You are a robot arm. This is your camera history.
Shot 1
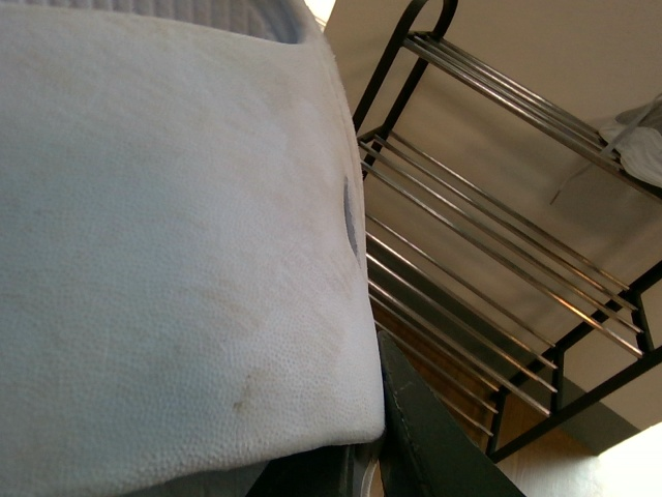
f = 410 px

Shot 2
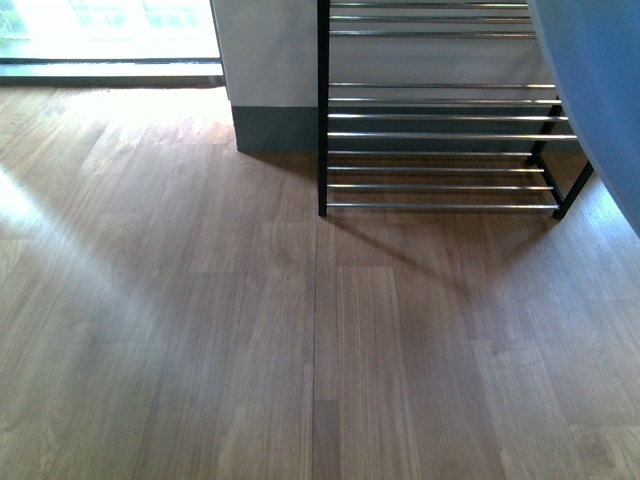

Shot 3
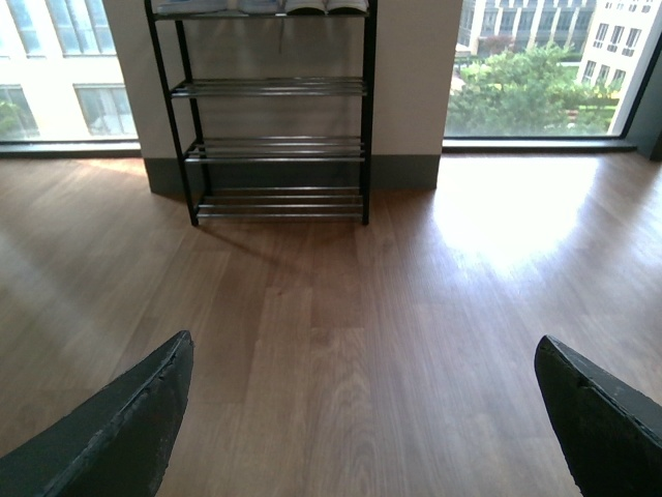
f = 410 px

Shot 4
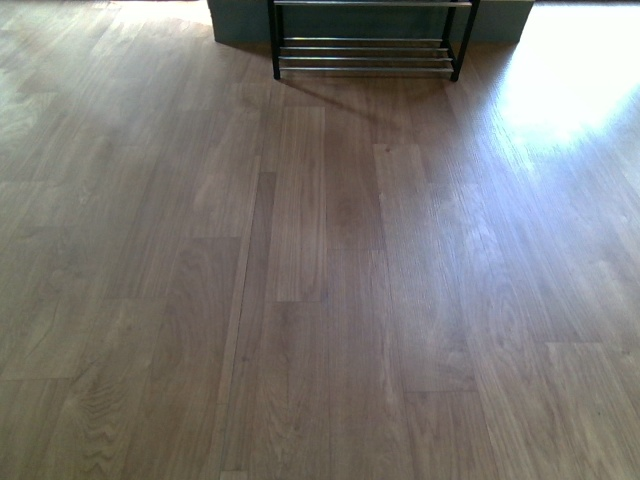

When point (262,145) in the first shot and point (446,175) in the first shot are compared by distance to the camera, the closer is point (262,145) in the first shot.
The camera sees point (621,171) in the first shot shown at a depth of 440 mm.
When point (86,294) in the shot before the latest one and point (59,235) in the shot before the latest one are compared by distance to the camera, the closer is point (86,294) in the shot before the latest one.
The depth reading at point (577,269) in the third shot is 1013 mm.
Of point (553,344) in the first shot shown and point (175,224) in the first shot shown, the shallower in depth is point (175,224) in the first shot shown.
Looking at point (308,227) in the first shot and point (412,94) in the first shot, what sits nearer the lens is point (308,227) in the first shot.
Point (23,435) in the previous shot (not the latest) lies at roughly 643 mm from the camera.
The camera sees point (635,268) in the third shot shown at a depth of 1017 mm.
